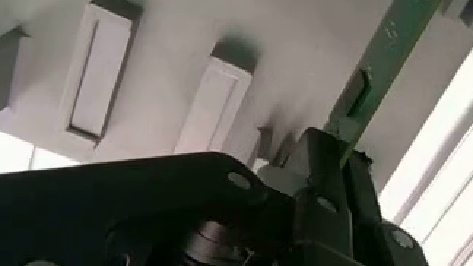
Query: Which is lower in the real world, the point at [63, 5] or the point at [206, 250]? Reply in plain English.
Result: Of the point at [63, 5] and the point at [206, 250], the point at [63, 5] is lower.
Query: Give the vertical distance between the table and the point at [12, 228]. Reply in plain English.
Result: The point at [12, 228] is 16.2 cm above the table.
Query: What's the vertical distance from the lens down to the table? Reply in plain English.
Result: The lens's height over the table is 22.5 cm.
